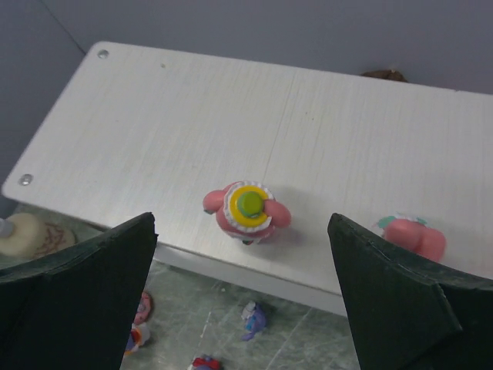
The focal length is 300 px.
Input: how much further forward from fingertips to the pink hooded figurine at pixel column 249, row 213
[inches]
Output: 0.8 inches
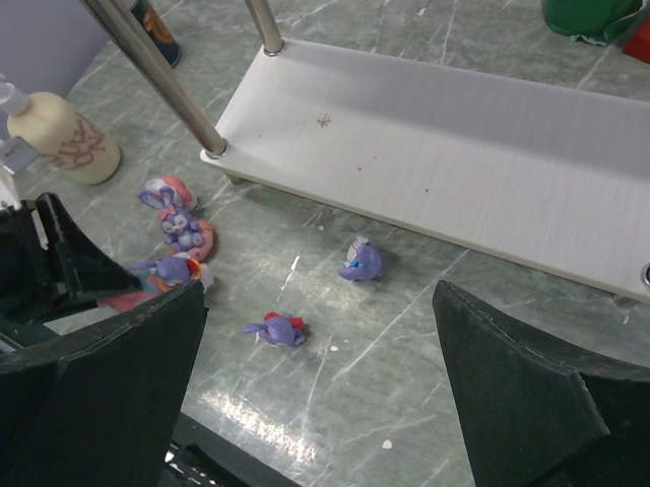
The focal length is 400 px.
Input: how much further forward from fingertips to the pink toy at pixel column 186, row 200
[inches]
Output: 10.8 inches
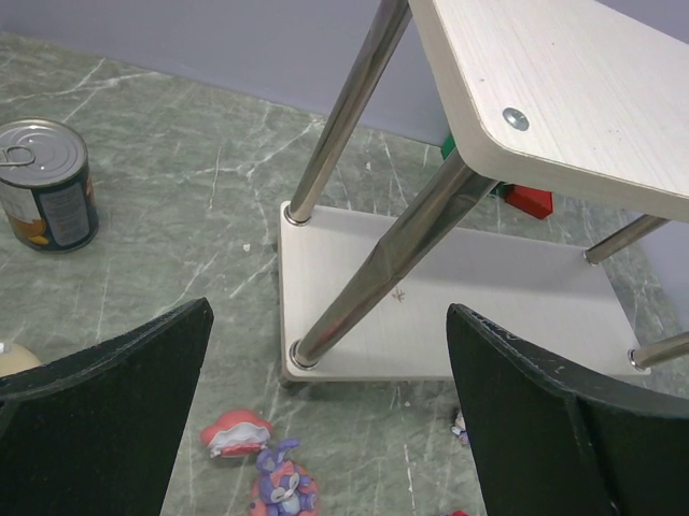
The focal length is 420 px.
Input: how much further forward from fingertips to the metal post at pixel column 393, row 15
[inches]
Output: 8.4 inches
